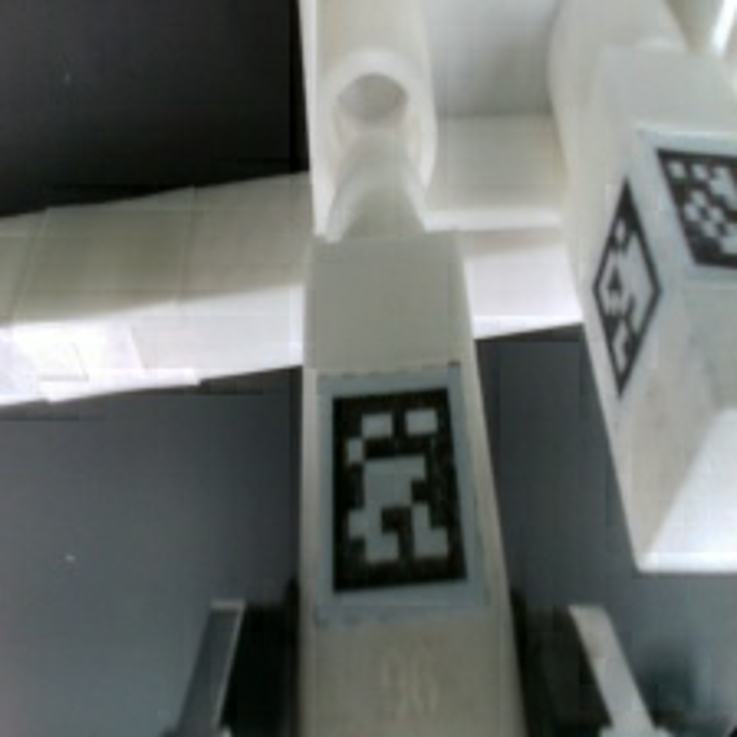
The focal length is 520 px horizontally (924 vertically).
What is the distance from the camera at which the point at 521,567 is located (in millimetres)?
300

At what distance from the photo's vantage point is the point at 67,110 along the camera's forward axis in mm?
161

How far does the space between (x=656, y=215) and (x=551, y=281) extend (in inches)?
2.06

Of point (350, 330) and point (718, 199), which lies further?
point (718, 199)

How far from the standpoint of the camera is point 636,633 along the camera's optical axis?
1.139 feet

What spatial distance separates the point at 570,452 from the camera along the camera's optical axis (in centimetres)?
25.2

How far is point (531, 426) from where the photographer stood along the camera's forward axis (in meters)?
0.241

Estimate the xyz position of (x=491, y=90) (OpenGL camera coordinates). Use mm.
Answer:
(37, 47, -161)

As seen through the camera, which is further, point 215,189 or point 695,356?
point 215,189

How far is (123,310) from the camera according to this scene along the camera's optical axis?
0.161 meters

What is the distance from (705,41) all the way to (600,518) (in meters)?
0.183

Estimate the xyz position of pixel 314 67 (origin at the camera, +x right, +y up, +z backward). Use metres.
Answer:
(-0.014, 0.040, -0.125)

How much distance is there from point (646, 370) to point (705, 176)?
2.7 cm

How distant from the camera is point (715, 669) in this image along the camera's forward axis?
0.381 metres

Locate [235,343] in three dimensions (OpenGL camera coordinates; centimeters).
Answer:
(-4.4, 0.3, -16.5)

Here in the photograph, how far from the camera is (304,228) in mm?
164

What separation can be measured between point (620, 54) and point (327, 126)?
7.2cm

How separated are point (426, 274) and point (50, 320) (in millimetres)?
130

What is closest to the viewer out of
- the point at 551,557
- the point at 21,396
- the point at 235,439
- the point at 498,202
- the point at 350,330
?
the point at 350,330

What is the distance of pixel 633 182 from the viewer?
0.113 metres

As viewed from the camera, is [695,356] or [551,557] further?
[551,557]

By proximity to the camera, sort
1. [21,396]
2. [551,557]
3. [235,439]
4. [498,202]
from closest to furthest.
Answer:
[498,202] → [21,396] → [235,439] → [551,557]

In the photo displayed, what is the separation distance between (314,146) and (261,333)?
4.5 centimetres
